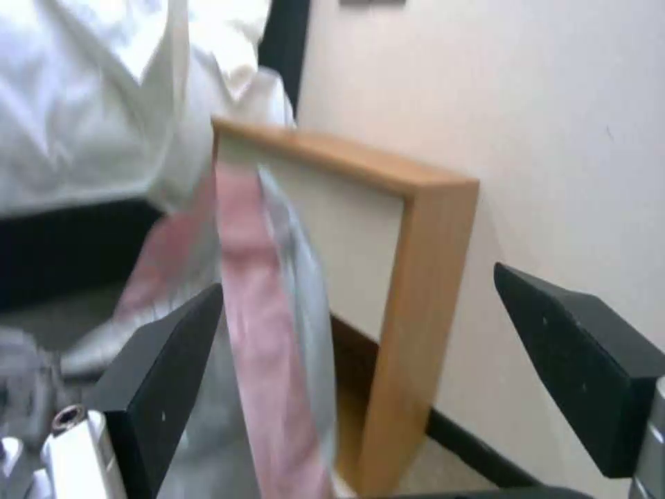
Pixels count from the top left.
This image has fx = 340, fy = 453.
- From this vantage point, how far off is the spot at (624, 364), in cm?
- 7.0 cm
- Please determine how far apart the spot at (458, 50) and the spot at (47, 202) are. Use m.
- 0.702 m
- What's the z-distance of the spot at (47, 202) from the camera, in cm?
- 44.9 cm
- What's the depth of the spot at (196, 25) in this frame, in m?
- 0.683 m
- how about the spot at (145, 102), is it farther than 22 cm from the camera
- yep
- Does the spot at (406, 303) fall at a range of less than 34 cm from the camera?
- nope
